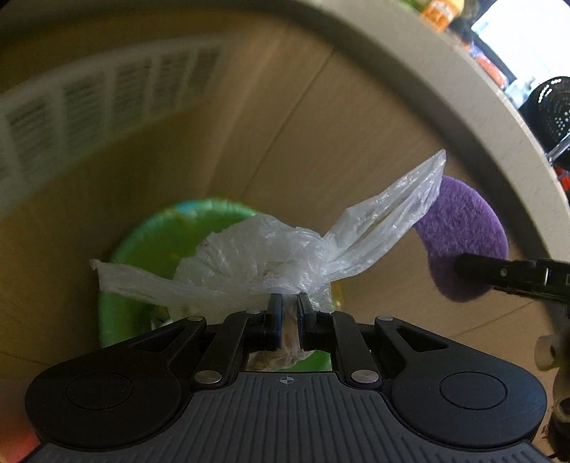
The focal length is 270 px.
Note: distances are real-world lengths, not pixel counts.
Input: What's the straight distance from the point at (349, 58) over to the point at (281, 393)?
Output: 29.4 centimetres
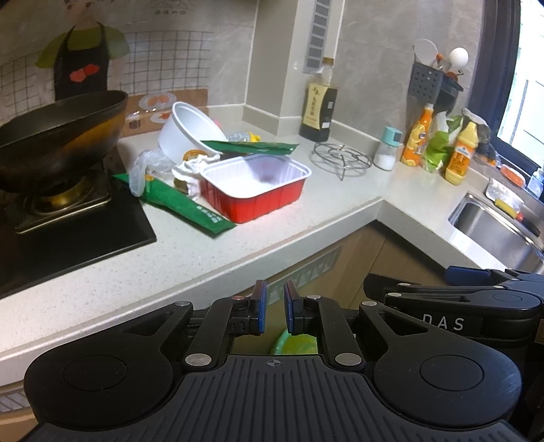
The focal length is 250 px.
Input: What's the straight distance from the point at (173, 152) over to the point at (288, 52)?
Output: 46.0 centimetres
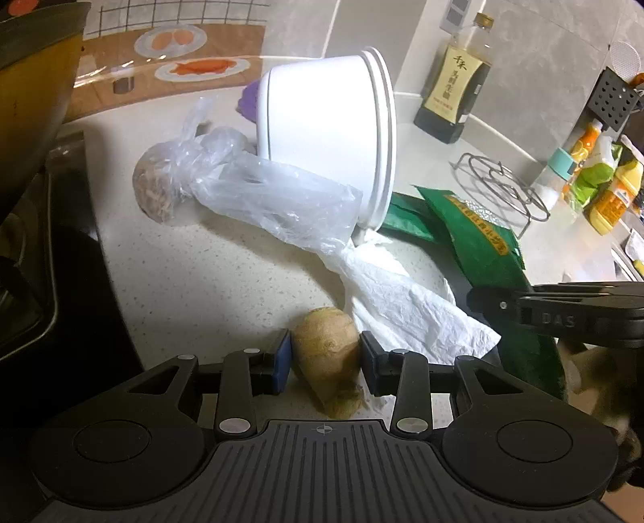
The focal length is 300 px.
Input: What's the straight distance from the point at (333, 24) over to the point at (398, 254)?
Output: 50.9 centimetres
